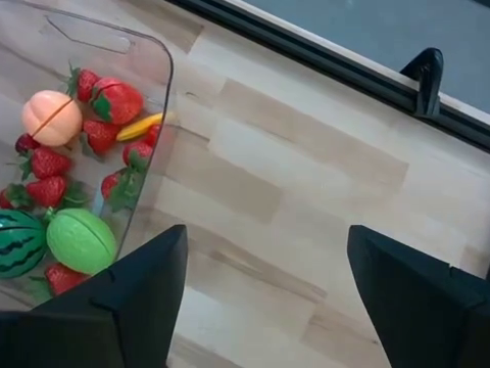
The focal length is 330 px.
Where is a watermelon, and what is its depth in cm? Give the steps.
Location: (6, 243)
Opposite edges: (5, 209), (5, 278)
Size in pixels = 278 − 209 = 69 px
Real size ≈ 6.0 cm
Depth = focal length × real size / size in pixels = 330 × 6.0 / 69 = 28.7 cm
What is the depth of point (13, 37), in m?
0.375
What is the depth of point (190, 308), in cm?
33.0
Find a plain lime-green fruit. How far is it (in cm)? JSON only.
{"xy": [81, 238], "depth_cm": 29.3}
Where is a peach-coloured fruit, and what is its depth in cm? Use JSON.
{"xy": [51, 117], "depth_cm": 31.2}
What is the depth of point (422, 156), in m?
0.367
